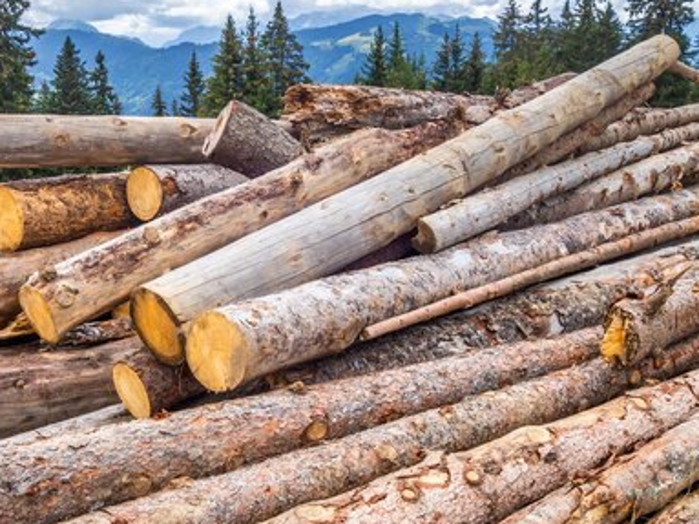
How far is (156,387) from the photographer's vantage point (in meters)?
3.84

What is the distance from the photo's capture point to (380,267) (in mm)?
4869

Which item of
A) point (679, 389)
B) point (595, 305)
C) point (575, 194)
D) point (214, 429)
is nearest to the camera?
point (214, 429)

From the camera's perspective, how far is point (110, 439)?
332cm

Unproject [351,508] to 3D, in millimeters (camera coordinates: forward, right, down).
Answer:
(2925, 5, 1112)

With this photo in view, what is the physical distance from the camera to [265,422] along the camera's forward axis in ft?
11.8

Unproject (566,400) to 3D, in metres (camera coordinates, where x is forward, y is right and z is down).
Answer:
(4.26, 1.36, 0.88)

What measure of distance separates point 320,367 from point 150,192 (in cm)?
253

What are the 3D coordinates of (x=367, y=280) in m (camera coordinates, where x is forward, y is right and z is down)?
(4.58, 0.12, 0.13)

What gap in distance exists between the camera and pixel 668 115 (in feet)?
30.4

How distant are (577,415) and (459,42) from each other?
6624 cm

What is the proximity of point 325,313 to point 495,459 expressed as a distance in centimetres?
135

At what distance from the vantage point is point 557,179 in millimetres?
6860

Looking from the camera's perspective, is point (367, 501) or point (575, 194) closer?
point (367, 501)

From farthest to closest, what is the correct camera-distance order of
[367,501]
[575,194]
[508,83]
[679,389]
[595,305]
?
[508,83]
[575,194]
[595,305]
[679,389]
[367,501]

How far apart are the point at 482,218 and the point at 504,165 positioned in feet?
2.70

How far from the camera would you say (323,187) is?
19.4ft

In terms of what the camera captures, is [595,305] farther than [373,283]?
Yes

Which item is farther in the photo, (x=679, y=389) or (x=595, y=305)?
(x=595, y=305)

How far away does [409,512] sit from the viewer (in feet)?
9.77

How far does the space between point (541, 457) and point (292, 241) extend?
2179 millimetres

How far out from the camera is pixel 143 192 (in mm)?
5852

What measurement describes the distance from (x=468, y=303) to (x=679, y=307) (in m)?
1.42
